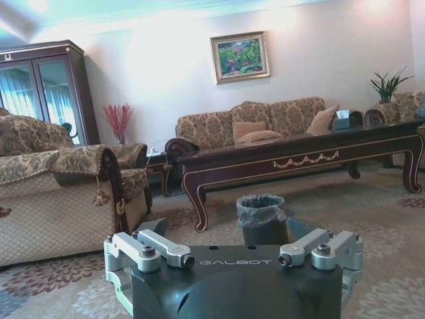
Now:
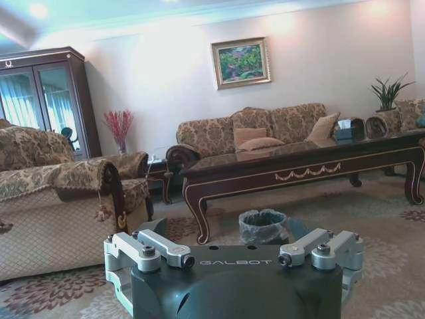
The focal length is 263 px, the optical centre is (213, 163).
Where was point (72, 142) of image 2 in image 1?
[72, 137]
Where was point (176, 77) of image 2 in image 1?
[176, 71]
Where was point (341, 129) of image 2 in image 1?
[339, 120]
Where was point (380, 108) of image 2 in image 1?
[379, 102]
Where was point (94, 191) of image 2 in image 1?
[92, 176]
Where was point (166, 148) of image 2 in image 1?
[165, 141]
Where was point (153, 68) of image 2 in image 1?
[153, 62]
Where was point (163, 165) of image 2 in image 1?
[162, 157]
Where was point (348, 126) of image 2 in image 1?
[347, 116]
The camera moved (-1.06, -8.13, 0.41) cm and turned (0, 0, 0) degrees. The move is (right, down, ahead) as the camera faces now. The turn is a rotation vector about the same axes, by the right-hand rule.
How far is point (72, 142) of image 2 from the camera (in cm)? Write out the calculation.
In image 1: (72, 137)
Lens distortion: small
Corrected for the turn = (72, 137) rotated by (0, 0, 0) degrees = (72, 137)
Parallax in y = 137 − 142 = -5 px, too small to triangulate
Depth ≈ 341.1 cm
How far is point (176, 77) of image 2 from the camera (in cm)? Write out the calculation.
In image 1: (176, 71)
Lens distortion: small
Corrected for the turn = (176, 71) rotated by (0, 0, 0) degrees = (176, 71)
Parallax in y = 71 − 77 = -6 px, too small to triangulate
Depth ≈ 377.3 cm
